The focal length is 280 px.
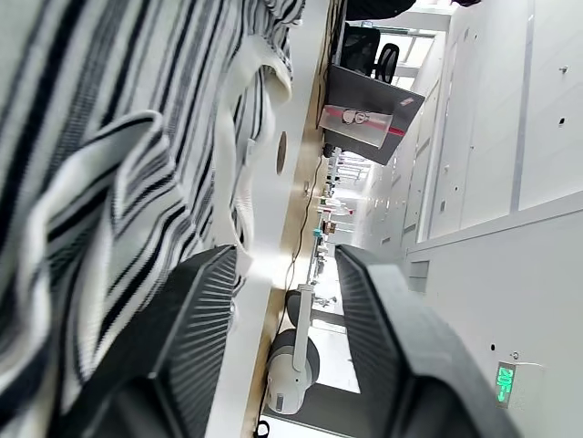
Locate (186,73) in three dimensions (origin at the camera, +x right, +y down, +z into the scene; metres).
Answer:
(-0.044, -0.069, 0.118)

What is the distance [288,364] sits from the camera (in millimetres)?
526

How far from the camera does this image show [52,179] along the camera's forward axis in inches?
2.90

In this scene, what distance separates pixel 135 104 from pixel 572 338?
2.631m

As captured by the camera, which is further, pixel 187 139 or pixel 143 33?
pixel 187 139

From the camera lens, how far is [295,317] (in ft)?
2.170

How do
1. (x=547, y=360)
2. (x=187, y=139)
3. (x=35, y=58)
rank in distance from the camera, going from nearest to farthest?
(x=35, y=58) < (x=187, y=139) < (x=547, y=360)

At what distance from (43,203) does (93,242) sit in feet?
0.055

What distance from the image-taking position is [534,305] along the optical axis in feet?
6.958

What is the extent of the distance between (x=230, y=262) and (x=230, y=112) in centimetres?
9.6

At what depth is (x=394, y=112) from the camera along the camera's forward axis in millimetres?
691

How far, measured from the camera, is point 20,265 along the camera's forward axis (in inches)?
2.73

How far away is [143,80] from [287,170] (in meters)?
0.298

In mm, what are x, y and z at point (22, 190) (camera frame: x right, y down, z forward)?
(-66, -11, 68)

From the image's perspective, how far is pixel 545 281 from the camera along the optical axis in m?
2.065

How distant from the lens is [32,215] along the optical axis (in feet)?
0.230
